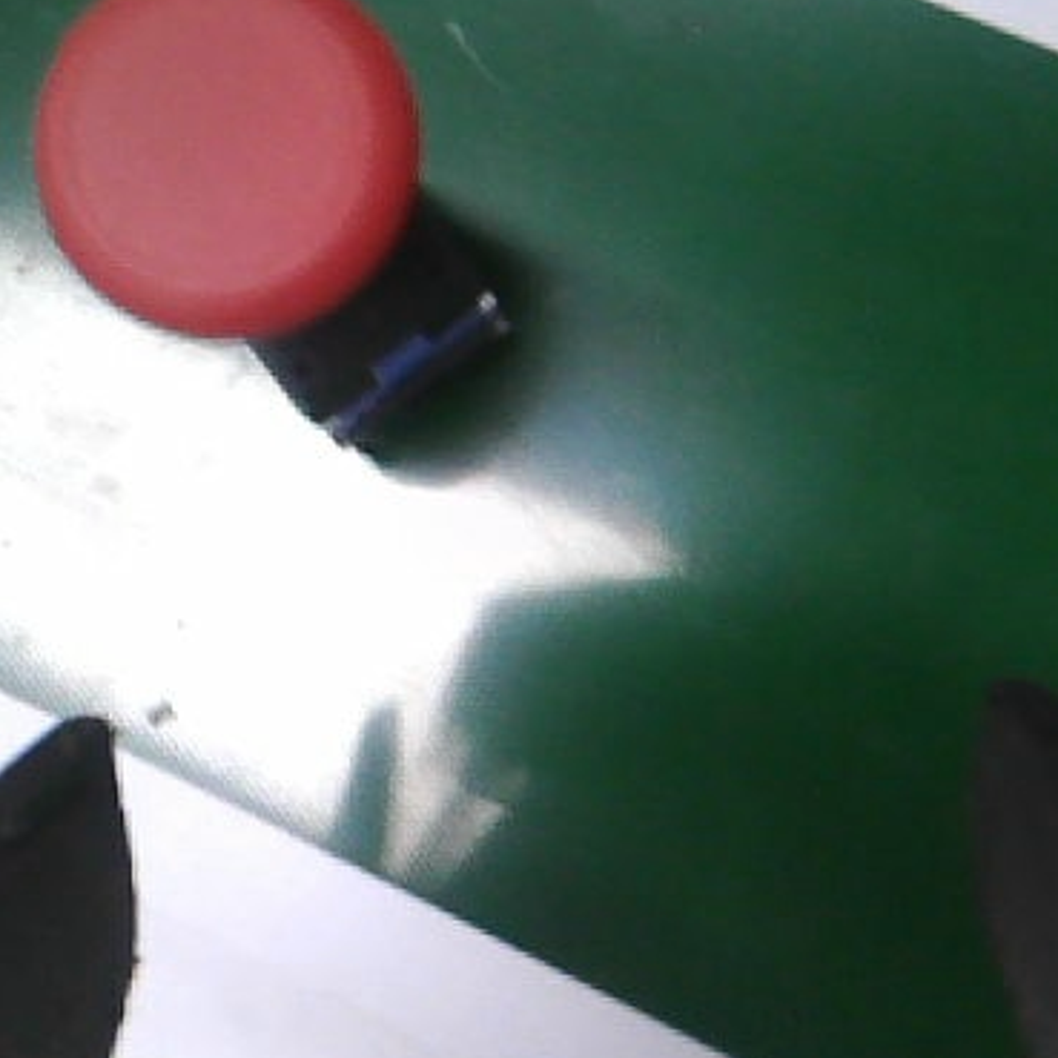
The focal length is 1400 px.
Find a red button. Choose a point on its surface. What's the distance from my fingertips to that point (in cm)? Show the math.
Where the fingertips would meet: at (563, 810), depth ≈ 11.7 cm
Red button: at (230, 107), depth ≈ 12.7 cm
Forward = object depth - fingertip depth = 12.7 - 11.7 = 1.0 cm
Right of the fingertips ≈ -3.0 cm
Down from the fingertips ≈ -6.1 cm
Total distance = √(forward² + right² + down²) = √(1.0² + (-3.0)² + (-6.1)²) = 6.9 cm
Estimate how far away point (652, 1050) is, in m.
0.258
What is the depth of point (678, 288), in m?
0.203
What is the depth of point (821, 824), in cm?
19.1
